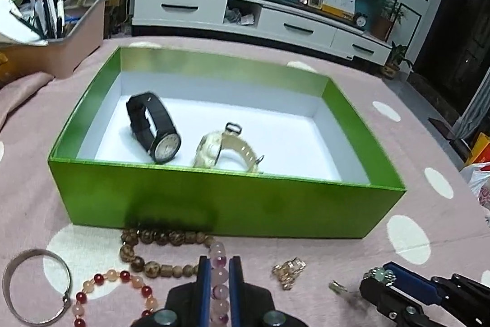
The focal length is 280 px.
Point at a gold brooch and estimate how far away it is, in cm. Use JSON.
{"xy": [287, 273], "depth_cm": 20.4}
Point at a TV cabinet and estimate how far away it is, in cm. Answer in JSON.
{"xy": [263, 20], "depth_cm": 161.2}
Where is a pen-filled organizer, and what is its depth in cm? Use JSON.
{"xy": [55, 38], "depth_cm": 32.8}
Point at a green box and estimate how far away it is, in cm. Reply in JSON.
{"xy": [218, 204], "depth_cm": 19.4}
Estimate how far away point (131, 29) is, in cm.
160.9
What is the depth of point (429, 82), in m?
2.089
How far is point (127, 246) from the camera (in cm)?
19.7
